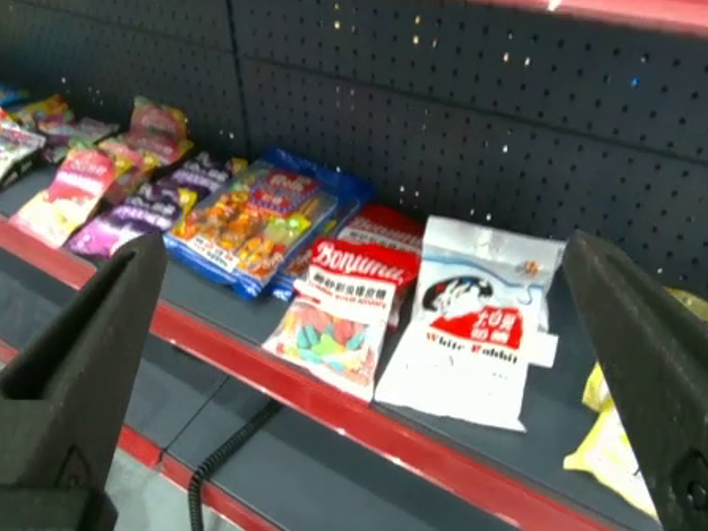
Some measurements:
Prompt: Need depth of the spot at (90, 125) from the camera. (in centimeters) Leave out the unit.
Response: 88.1

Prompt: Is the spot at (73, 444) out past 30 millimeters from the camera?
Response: yes

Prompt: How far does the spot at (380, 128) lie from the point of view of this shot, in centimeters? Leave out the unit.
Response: 65.9

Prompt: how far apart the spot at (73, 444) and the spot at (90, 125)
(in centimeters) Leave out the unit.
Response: 94.8

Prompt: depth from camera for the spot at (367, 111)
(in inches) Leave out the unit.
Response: 25.6

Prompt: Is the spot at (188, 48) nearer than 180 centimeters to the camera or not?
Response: yes

